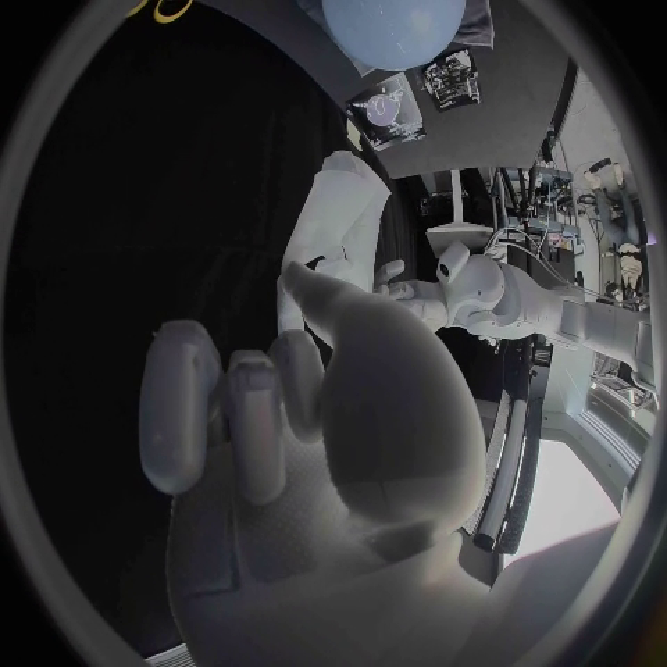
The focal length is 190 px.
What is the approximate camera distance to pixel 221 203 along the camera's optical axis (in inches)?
16.11

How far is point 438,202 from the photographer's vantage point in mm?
2194

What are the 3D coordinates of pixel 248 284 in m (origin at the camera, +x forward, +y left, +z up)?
(0.516, 0.238, 0.116)

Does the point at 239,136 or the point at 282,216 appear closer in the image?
the point at 239,136

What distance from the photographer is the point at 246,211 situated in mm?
478

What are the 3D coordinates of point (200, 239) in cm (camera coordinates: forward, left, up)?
(38.3, 32.1, 18.8)

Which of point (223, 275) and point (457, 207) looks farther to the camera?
point (457, 207)

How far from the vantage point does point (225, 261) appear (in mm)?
451

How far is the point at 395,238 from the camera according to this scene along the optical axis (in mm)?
1627

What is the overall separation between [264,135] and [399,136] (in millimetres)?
425

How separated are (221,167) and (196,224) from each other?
0.150 metres

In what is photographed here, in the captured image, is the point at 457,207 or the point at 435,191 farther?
the point at 435,191

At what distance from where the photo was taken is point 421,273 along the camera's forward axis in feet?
8.447

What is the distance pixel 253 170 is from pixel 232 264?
0.250 m

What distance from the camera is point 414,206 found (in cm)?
237.9

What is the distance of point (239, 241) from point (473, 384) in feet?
10.195

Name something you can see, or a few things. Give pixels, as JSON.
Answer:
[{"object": "mask", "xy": [341, 209]}]

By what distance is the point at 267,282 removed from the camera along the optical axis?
0.573m
